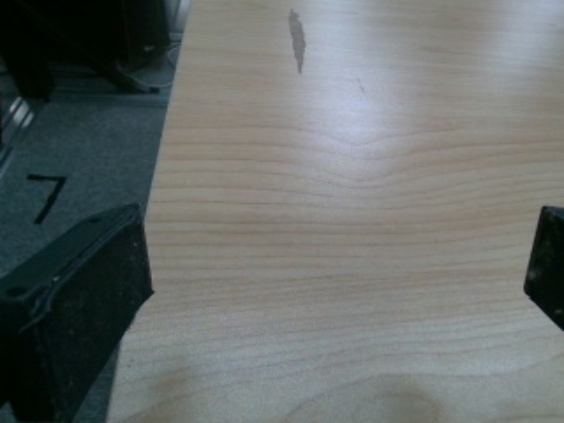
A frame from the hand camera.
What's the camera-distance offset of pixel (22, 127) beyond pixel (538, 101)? Around 91.7 cm
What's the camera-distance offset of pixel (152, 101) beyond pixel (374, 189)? Around 109.4 cm
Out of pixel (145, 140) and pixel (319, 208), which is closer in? Pixel (319, 208)
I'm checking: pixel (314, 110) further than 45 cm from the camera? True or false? False
